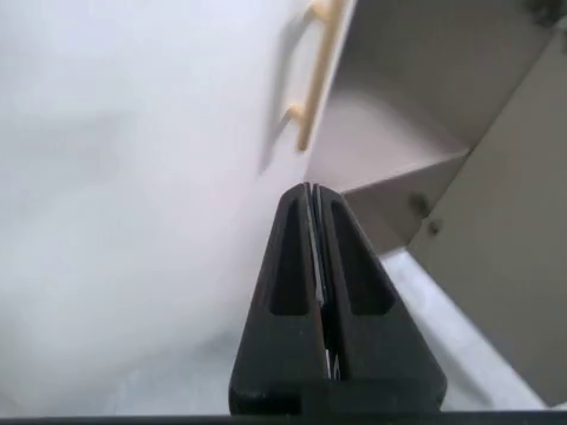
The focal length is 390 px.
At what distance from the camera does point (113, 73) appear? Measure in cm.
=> About 23.1 centimetres
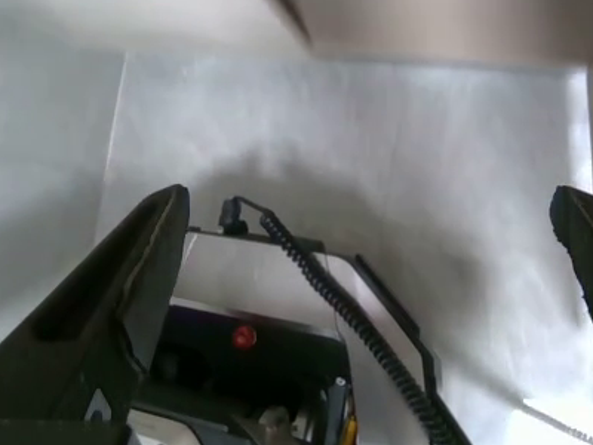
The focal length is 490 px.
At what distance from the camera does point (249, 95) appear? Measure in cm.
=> About 86.8 centimetres
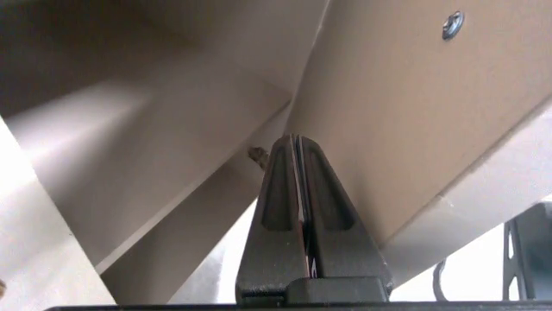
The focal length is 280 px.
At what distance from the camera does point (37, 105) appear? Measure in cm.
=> About 33.5 centimetres
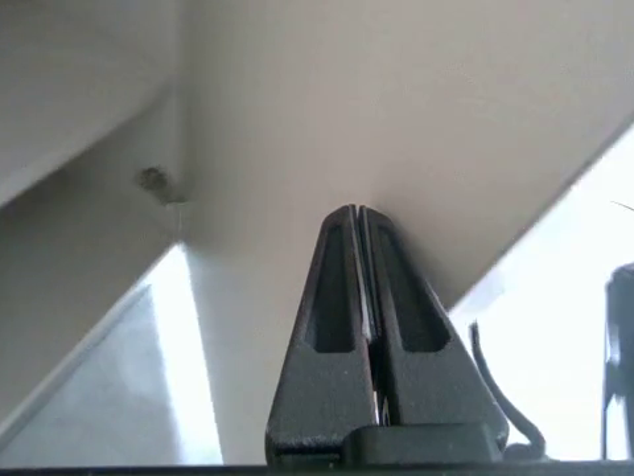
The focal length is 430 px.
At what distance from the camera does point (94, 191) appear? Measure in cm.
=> About 63.3 centimetres
